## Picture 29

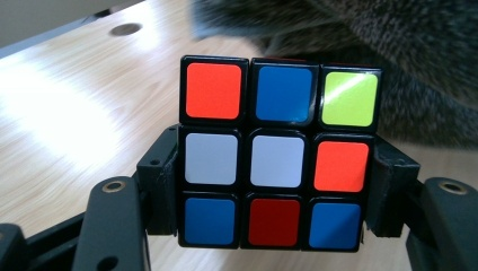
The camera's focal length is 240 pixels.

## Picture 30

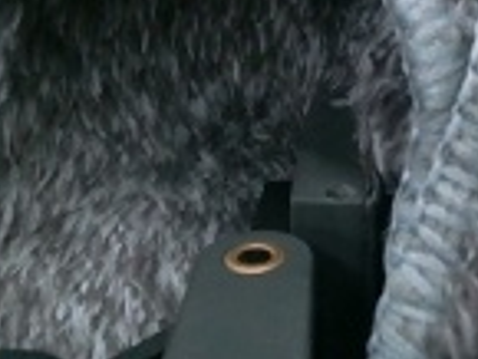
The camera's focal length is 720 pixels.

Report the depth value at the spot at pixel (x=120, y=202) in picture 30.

Looks like 137mm.

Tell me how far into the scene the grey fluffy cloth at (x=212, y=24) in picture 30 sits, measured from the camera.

That's 129mm.

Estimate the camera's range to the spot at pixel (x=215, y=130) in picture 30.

140mm from the camera.

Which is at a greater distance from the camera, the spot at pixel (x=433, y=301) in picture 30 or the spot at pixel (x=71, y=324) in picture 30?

The spot at pixel (x=71, y=324) in picture 30.

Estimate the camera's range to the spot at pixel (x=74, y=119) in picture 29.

Approximately 233mm.

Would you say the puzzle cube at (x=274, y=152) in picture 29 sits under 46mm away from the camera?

no

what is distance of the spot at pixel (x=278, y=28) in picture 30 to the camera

It's about 130mm away.

